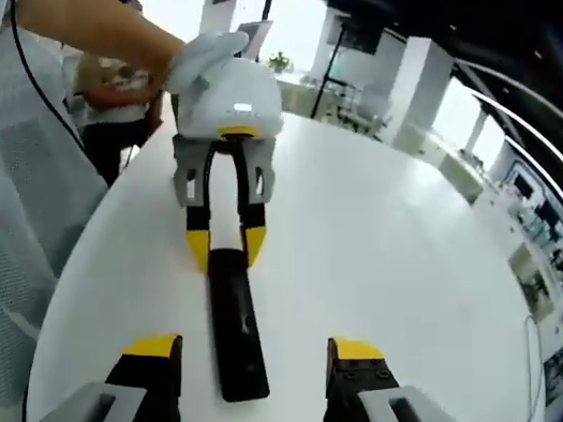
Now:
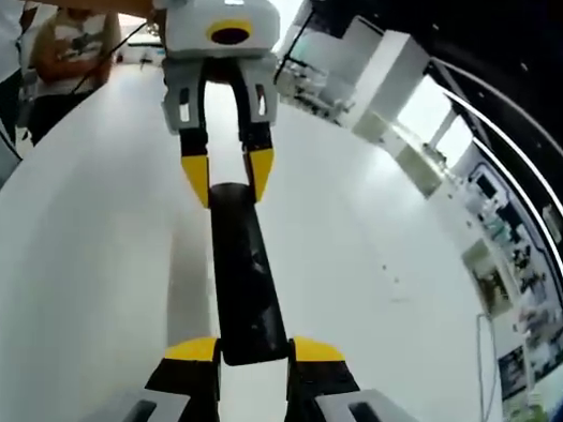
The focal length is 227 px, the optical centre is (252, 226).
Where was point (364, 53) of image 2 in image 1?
[392, 64]
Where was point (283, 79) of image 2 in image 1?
[324, 100]
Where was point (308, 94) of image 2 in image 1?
[347, 112]
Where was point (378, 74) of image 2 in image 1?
[408, 84]
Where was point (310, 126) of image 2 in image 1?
[369, 150]
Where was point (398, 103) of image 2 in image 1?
[431, 110]
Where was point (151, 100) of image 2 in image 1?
hidden
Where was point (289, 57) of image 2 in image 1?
[328, 77]
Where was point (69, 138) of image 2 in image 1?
[160, 168]
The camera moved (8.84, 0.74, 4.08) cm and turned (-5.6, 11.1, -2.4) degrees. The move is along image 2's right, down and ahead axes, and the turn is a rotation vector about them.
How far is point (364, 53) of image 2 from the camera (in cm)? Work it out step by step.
Same point in image 1: (392, 64)
Lens distortion: too large to triangulate
Depth ≈ 235.1 cm
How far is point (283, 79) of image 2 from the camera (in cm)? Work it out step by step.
Same point in image 1: (324, 100)
Lens distortion: too large to triangulate
Depth ≈ 180.2 cm
